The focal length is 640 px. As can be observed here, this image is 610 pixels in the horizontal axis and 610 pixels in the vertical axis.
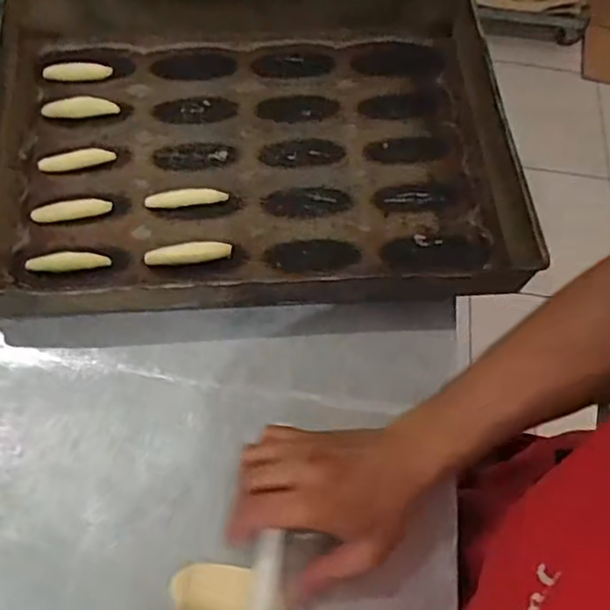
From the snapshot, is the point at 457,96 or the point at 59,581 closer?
the point at 59,581

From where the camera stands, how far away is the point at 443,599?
1.653ft

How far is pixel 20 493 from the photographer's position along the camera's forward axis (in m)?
0.507

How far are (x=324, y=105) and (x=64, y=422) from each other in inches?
16.77

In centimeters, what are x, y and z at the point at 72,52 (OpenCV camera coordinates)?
(-25.3, -27.4, 68.0)

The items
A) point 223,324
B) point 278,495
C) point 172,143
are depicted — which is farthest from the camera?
point 172,143

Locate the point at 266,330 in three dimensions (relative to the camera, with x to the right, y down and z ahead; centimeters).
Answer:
(-3.6, 2.3, 58.9)

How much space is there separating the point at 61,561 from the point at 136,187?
0.345m

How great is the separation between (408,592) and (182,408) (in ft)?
0.761

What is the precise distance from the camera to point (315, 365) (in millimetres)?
584

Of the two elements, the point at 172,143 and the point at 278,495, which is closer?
the point at 278,495

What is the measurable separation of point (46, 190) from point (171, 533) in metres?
0.347

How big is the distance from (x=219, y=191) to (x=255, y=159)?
0.197 feet

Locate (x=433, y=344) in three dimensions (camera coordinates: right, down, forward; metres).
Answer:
(0.119, 0.036, 0.615)

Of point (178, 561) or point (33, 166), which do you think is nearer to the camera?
point (178, 561)

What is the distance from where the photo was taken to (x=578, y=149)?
5.874 ft

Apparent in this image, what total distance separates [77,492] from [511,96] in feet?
5.700

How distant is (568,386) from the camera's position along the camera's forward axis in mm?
454

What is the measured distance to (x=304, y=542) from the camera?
518 millimetres

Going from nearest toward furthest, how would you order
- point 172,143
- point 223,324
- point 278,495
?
point 278,495 < point 223,324 < point 172,143

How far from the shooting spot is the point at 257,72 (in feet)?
2.325

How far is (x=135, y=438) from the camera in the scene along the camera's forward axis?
53.6cm

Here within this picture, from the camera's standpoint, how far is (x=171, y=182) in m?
0.635
